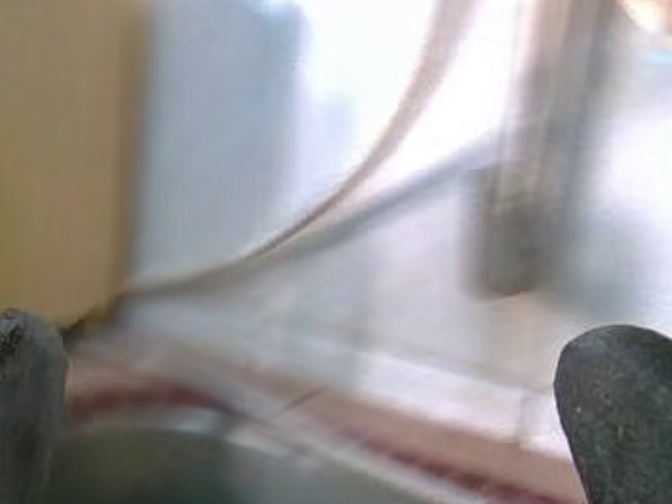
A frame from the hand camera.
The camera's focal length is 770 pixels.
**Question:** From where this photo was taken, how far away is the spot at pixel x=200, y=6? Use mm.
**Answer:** 562

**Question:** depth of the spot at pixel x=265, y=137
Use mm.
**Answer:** 544

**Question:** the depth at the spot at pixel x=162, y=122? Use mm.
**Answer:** 579

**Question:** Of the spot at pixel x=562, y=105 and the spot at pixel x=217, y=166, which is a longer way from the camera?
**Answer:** spot at pixel x=217, y=166

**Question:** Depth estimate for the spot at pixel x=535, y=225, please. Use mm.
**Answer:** 451

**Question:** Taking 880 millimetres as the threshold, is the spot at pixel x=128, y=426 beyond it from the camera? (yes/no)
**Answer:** no

